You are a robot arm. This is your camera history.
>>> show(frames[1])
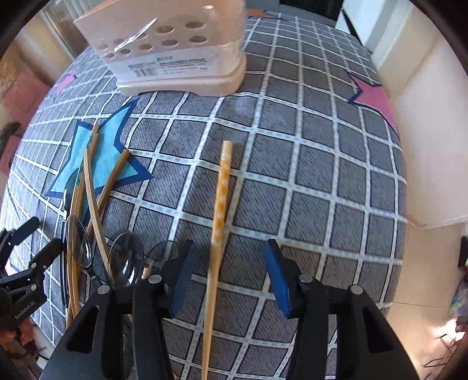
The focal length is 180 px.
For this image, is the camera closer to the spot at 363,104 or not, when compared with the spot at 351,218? No.
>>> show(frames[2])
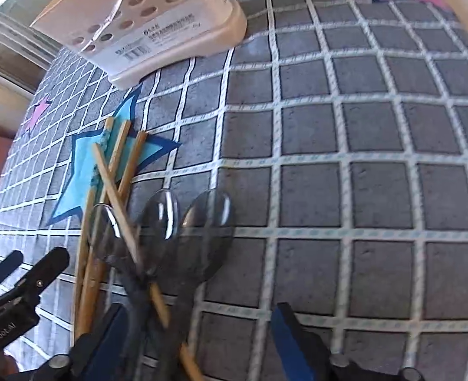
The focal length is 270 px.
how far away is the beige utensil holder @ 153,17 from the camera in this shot ~7.1 in.
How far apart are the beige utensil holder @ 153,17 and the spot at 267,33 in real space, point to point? ~3.7 in.
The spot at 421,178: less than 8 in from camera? Yes.
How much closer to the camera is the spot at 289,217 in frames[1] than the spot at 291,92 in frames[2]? 1.5 in.
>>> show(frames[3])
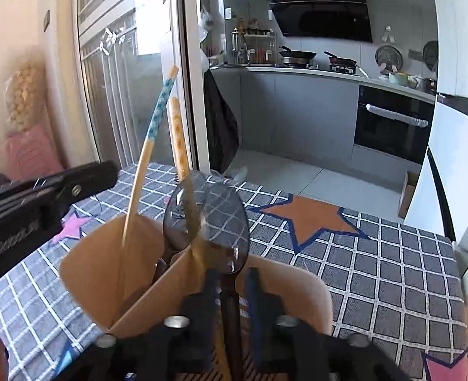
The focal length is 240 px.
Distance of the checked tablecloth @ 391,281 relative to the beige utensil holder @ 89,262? ~12.9 in.
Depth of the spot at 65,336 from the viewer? ~7.2 in.
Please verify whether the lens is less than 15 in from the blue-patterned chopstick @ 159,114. Yes.
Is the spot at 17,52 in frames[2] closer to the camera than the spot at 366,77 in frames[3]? Yes.
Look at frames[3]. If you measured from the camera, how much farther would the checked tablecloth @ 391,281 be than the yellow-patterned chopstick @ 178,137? ~3.3 in.
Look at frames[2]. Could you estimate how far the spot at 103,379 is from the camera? ~2.6 in.
